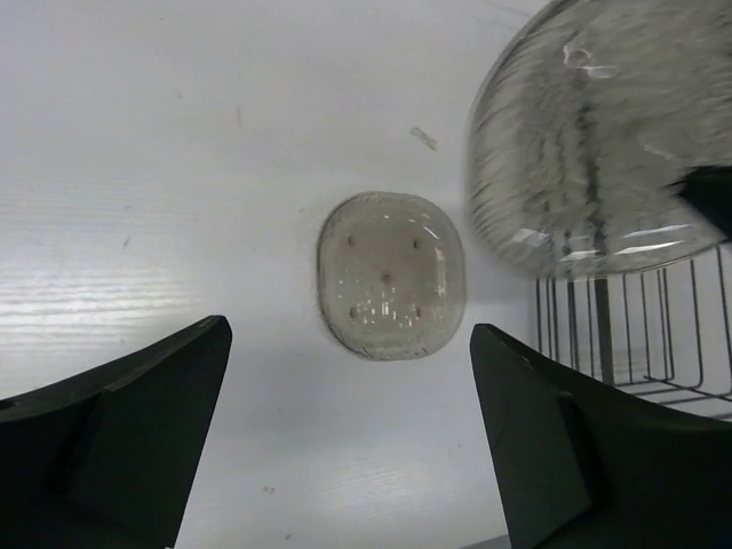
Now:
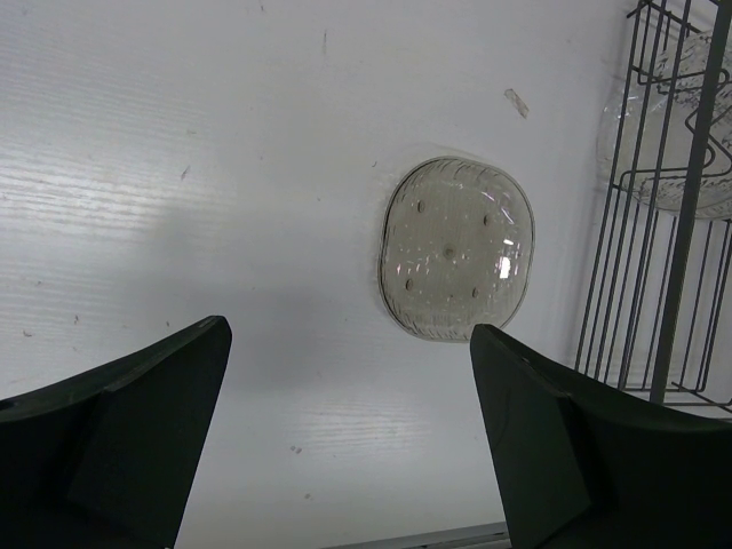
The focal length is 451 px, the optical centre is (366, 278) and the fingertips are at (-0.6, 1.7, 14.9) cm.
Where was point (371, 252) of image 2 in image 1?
[311, 289]
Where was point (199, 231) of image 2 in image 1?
[146, 293]
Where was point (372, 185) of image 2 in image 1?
[302, 229]
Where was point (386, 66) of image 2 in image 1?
[297, 126]
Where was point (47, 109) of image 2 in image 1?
out of view
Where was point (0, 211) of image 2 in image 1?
out of view
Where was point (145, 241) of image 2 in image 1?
[97, 309]
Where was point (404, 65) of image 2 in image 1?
[314, 123]
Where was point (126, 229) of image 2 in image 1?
[77, 300]
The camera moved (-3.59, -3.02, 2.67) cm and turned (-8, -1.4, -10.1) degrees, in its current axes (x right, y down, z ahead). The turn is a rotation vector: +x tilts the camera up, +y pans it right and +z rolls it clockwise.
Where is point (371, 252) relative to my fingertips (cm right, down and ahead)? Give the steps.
In image 1: (311, 289)
Lens distortion: small
Corrected for the turn = (311, 289) rotated by (8, 1.4, 10.1) degrees = (326, 217)
Parallax in x = 326 - 371 = -45 px
Pixels from centre = 326 - 366 = -40 px
Depth = (focal length * move right - pixels from centre * move ahead) / parallax = (451 * (-3.59) - (-40) * 2.67) / (-45) = (-1619.09 - (-106.8)) / (-45) = -1512.29 / (-45) = 33.6 cm
Right of the camera = (x - centre x) * depth / focal length = (371 - 366) * 33.6 / 451 = 0.4 cm
Down from the camera = (y - centre y) * depth / focal length = (252 - 278) * 33.6 / 451 = -1.9 cm
From the fingertips = (right, down, depth) - fingertips = (0.4, -1.9, 33.6) - (-0.6, 1.7, 14.9) = (1.0, -3.6, 18.7) cm
Between the fingers? no
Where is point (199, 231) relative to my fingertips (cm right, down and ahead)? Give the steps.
In image 1: (146, 293)
Lens distortion: small
Corrected for the turn = (146, 293) rotated by (8, 1.4, 10.1) degrees = (163, 192)
Parallax in y = 192 - 231 = -39 px
Pixels from centre = 192 - 278 = -86 px
Depth = (focal length * move down - pixels from centre * move ahead) / parallax = (451 * (-3.02) - (-86) * 2.67) / (-39) = (-1362.02 - (-229.62)) / (-39) = -1132.4 / (-39) = 29.0 cm
Right of the camera = (x - centre x) * depth / focal length = (199 - 366) * 29.0 / 451 = -10.7 cm
Down from the camera = (y - centre y) * depth / focal length = (231 - 278) * 29.0 / 451 = -3.0 cm
From the fingertips = (right, down, depth) - fingertips = (-10.7, -3.0, 29.0) - (-0.6, 1.7, 14.9) = (-10.1, -4.7, 14.1) cm
Between the fingers? no
